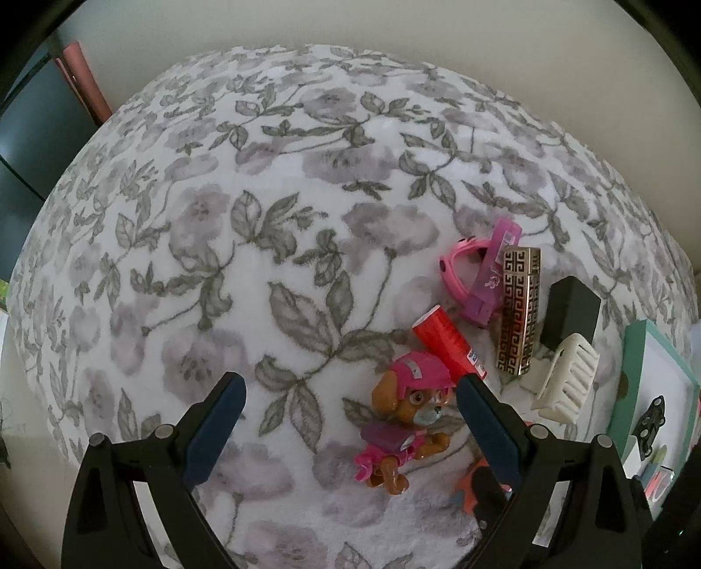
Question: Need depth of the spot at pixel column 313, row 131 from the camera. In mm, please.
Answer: 217 mm, roughly.

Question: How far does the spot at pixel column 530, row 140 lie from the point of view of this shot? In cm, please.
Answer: It's 22.2 cm away.

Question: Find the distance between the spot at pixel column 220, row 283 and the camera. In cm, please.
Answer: Roughly 17.2 cm.

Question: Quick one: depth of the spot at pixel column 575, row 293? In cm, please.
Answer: Maybe 14.1 cm.

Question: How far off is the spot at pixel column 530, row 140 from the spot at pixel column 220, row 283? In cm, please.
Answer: The distance is about 35.6 cm.

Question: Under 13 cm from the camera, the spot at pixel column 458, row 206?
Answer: Nope.

